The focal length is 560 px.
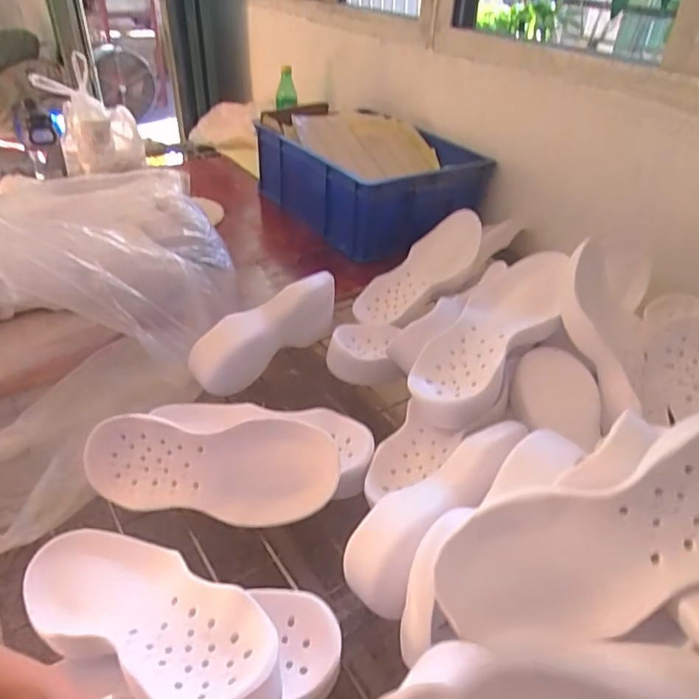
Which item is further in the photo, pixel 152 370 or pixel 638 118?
pixel 638 118

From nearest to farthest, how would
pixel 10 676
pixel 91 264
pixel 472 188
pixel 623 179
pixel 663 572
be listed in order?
pixel 10 676, pixel 663 572, pixel 91 264, pixel 623 179, pixel 472 188

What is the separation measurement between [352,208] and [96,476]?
0.708 meters

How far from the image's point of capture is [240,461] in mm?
651

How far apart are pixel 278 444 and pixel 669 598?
1.321 feet

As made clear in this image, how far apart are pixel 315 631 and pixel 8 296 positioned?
642 millimetres

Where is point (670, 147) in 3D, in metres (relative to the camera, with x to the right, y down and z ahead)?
(0.509, -0.319, 0.890)

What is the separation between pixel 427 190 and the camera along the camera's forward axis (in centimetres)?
109.8

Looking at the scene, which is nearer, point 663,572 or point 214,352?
point 663,572

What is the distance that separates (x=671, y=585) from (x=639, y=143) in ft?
2.582

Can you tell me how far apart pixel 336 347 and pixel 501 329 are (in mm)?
260

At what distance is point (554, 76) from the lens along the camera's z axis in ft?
3.390

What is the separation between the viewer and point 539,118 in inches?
44.86

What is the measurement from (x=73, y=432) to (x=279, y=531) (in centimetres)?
30.6

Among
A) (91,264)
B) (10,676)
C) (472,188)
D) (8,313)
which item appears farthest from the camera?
(472,188)

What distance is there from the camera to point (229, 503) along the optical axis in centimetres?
63.7

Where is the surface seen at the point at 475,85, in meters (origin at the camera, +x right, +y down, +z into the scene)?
(0.278, -0.582, 1.237)

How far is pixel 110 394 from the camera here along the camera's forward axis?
813mm

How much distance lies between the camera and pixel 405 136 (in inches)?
51.68

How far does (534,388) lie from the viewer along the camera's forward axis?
0.752 metres

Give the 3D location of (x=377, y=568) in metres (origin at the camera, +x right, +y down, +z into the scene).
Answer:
(0.028, 0.216, 0.554)

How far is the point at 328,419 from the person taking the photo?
0.721 metres
